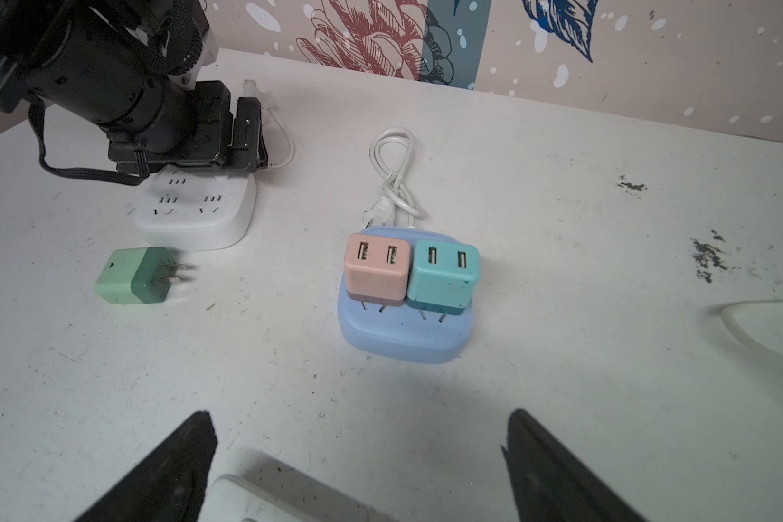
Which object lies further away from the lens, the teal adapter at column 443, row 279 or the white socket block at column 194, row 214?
white socket block
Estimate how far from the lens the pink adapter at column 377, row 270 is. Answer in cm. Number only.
19.4
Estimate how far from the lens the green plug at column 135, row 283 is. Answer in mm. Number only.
250
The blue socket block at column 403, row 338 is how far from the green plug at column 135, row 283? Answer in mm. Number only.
211
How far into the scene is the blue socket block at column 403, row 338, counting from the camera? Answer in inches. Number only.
8.5
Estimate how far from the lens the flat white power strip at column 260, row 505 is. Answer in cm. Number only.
16.4
